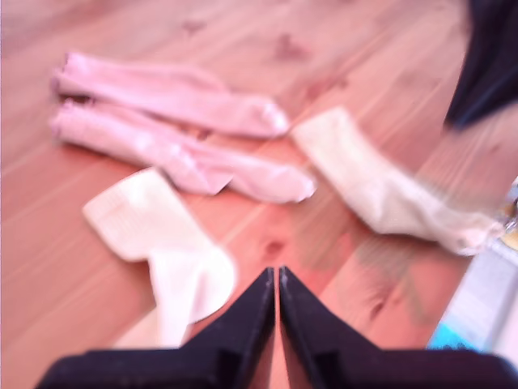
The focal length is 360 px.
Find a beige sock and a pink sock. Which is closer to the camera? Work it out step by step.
Beige sock: at (139, 216), depth: about 30.5 cm
Pink sock: at (114, 130), depth: about 33.7 cm
Depths: 30.5 < 33.7
Answer: beige sock
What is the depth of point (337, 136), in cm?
38.6
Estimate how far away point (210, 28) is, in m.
0.486
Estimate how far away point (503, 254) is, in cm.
34.3
